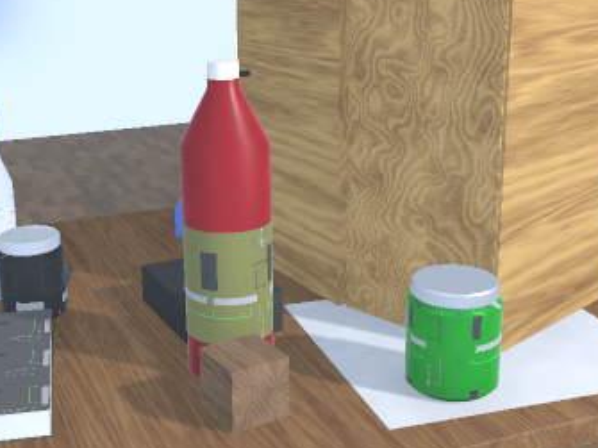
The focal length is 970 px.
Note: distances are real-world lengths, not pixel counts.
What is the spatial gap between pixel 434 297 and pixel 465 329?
3.9 centimetres

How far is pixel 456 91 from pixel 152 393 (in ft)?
1.374

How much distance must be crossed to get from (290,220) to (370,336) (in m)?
0.205

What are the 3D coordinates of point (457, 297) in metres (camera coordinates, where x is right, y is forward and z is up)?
(0.143, 0.886, -0.066)

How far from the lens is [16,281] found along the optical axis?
3.510ft

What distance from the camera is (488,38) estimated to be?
0.925 metres

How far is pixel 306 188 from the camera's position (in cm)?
115.0

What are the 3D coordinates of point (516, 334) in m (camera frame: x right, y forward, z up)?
(0.228, 1.037, -0.116)

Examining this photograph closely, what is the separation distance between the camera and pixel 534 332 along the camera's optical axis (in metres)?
1.065

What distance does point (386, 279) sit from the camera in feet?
3.563

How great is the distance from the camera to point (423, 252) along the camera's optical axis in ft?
3.411

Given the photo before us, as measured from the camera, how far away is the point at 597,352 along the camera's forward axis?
1.023 m

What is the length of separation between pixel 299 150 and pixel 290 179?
4.5 centimetres

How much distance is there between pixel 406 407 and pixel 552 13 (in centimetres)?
40.7

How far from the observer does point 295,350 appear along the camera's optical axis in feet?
3.367

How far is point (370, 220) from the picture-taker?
1.083 m

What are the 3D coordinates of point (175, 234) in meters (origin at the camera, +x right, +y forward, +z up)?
(-0.178, 1.394, -0.015)
